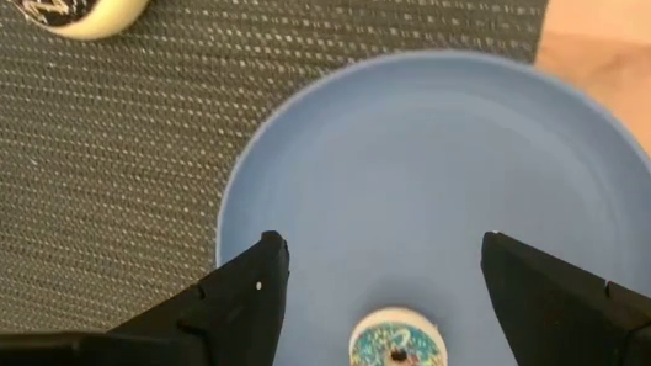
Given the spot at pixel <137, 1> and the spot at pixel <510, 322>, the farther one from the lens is the spot at pixel <137, 1>.
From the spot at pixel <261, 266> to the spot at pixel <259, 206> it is 11.3 cm.
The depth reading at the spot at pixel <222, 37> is 19.9 cm.
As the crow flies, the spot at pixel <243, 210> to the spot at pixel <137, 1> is 10.9 cm.
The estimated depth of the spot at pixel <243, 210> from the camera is 19.3 cm.
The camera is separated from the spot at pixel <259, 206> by 19.6 cm.
